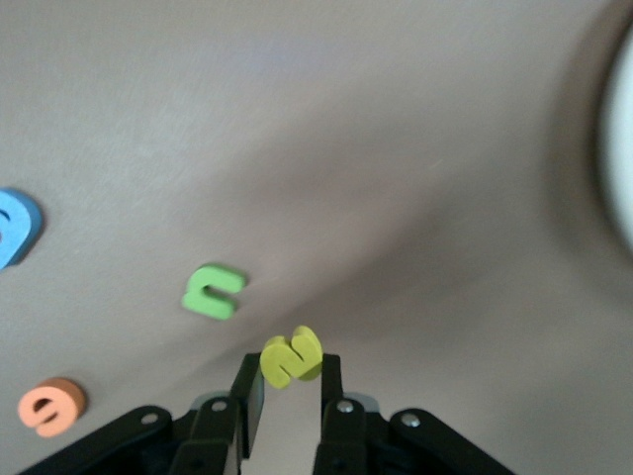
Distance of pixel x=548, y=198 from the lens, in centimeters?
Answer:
20.0
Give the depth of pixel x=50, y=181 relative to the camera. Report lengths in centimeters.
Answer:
17.2
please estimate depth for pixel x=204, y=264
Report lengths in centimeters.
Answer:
18.7
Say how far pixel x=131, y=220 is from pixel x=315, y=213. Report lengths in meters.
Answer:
0.087
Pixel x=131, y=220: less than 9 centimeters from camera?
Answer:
No.
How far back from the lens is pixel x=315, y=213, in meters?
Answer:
0.189
